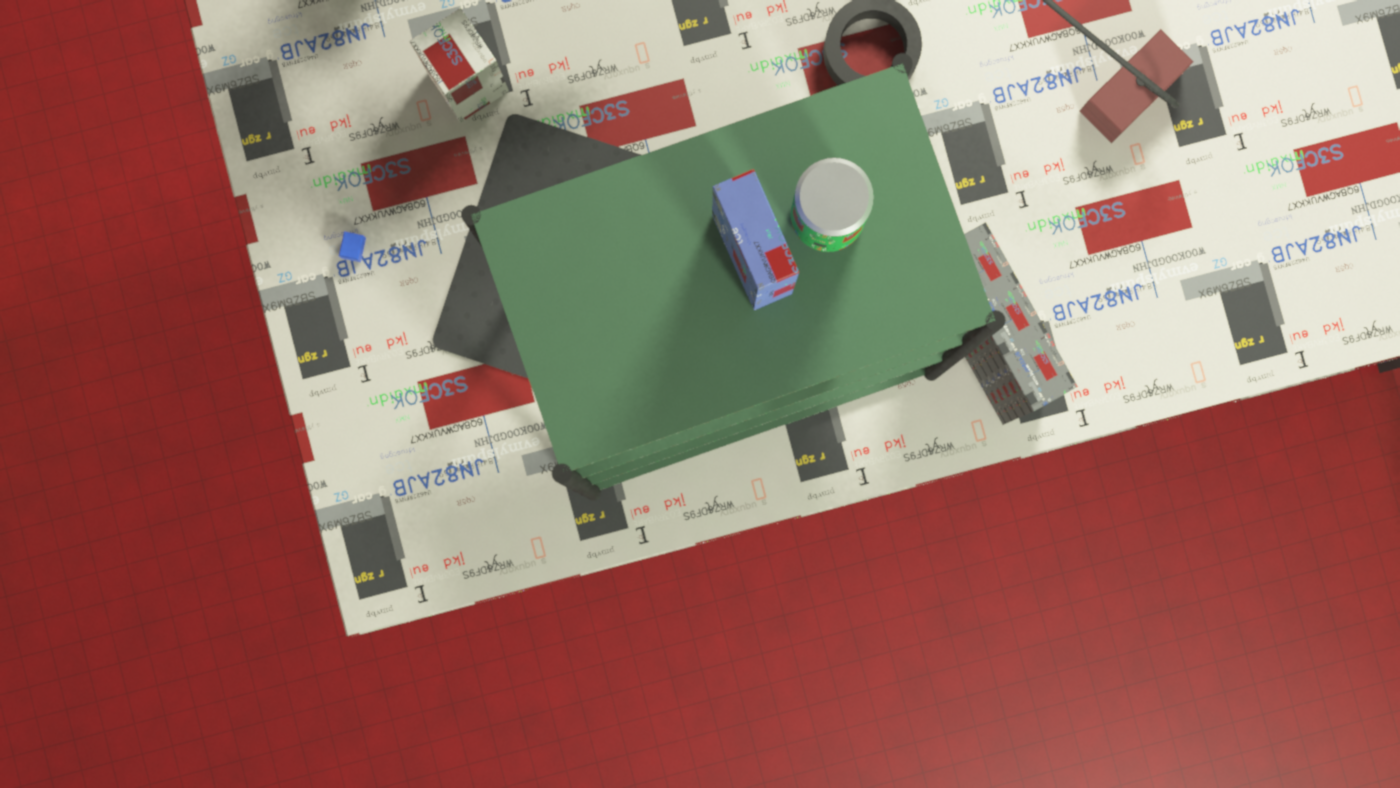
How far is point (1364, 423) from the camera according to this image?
378.3 cm

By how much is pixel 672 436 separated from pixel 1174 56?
79.9 centimetres

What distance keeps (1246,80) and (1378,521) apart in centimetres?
98.7

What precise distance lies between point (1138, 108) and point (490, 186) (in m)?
0.734

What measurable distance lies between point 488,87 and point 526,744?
1171mm

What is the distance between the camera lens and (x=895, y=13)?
2.979m

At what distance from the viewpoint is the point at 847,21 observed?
9.772 feet

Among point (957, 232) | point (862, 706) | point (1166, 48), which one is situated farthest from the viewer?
point (862, 706)

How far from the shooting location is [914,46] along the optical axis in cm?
297.7

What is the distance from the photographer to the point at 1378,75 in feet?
9.916

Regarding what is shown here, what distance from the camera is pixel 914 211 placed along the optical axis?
2344mm

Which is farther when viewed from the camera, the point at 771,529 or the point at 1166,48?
the point at 771,529

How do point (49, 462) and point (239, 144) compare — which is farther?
point (49, 462)

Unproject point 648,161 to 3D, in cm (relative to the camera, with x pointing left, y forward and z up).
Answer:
(4.6, 234.7, 20.6)

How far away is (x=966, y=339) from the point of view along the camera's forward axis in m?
2.511

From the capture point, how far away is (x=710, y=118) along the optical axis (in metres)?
3.020

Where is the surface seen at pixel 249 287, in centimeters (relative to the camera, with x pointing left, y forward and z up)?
(64.6, 379.7, 15.3)
